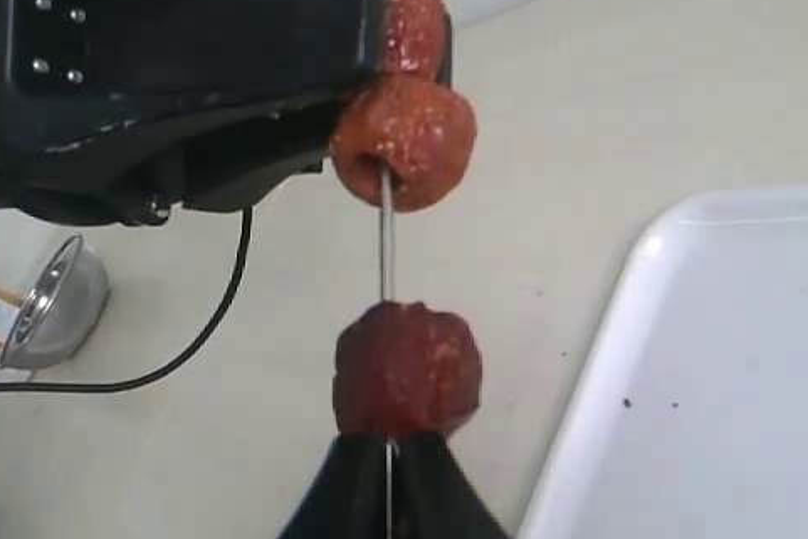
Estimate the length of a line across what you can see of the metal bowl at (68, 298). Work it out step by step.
Real size ≈ 19.5 cm
Edge pixels: (24, 368), (96, 255)
Size in pixels = sqrt((96 - 24)^2 + (368 - 255)^2) = 134 px
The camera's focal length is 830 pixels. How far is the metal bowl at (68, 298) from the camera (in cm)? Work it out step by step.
Depth = focal length * real size / size in pixels = 830 * 19.5 / 134 = 120.8 cm
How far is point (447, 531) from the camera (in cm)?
8.8
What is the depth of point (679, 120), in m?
0.408
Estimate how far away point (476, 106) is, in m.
0.588
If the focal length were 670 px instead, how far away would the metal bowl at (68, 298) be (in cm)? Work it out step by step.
Depth = focal length * real size / size in pixels = 670 * 19.5 / 134 = 97.5 cm
